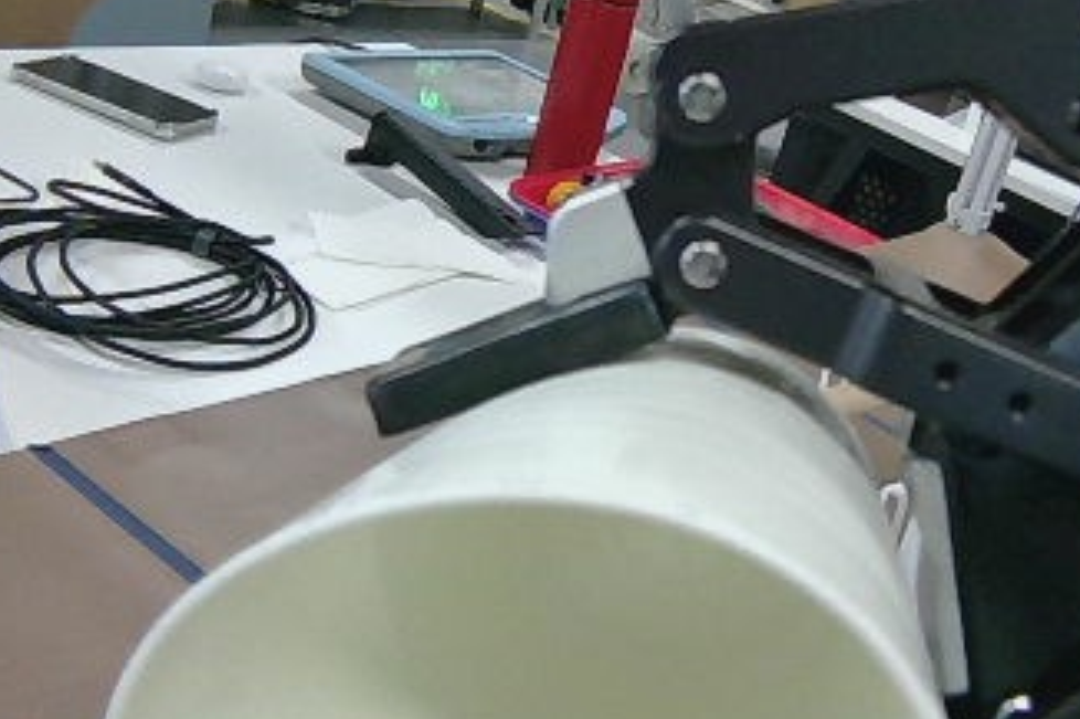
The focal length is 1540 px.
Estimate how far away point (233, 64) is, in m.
1.516
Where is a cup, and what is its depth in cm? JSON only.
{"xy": [621, 601], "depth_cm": 16.0}
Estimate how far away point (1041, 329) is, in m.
0.182
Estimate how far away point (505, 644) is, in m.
0.160
